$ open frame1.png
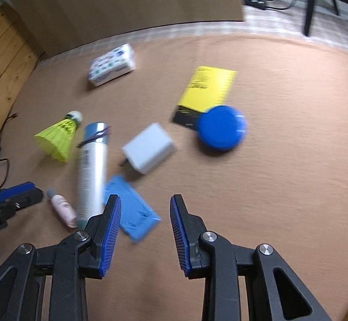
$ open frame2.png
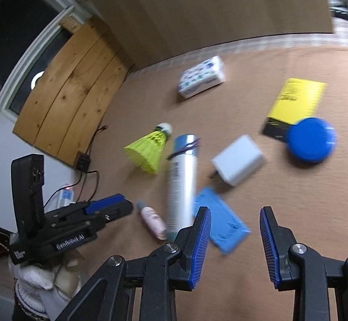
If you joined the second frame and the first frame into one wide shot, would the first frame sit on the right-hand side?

yes

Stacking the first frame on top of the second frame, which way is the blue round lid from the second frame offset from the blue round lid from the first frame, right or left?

right

